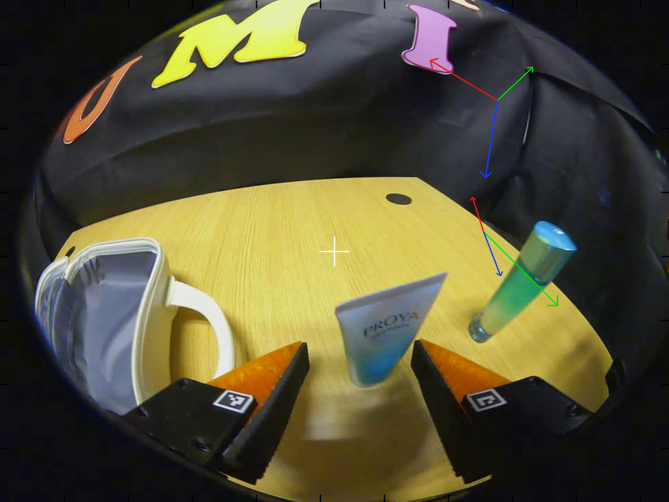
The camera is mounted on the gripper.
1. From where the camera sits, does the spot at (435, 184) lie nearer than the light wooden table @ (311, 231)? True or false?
false
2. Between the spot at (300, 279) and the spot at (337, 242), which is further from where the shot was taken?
The spot at (337, 242), it's more distant.
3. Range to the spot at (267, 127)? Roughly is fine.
Estimated at 358 millimeters.
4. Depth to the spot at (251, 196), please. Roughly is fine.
Approximately 424 millimeters.
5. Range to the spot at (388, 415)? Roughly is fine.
Its depth is about 127 millimeters.
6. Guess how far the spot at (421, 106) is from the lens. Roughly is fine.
Roughly 377 millimeters from the viewpoint.
